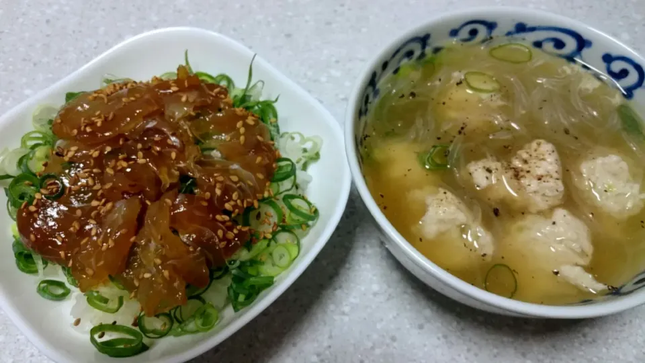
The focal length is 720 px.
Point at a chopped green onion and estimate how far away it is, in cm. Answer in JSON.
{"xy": [118, 342], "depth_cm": 24.8}
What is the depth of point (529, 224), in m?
0.247
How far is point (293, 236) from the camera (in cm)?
27.4
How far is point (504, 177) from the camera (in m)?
0.257
